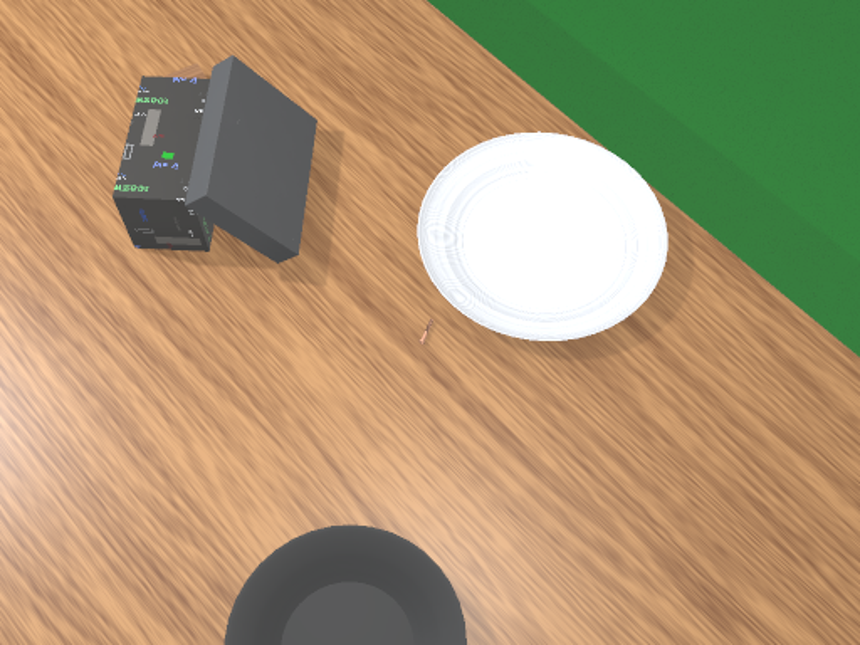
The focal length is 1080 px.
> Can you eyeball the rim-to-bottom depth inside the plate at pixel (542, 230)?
~0.6 in
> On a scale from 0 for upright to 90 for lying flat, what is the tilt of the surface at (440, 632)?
~59 degrees
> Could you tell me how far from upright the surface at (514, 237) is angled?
~90 degrees
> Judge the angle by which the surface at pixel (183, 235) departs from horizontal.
~90 degrees
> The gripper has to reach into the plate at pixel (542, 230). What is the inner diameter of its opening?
~8.0 in
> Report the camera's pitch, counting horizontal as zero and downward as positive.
~61 degrees
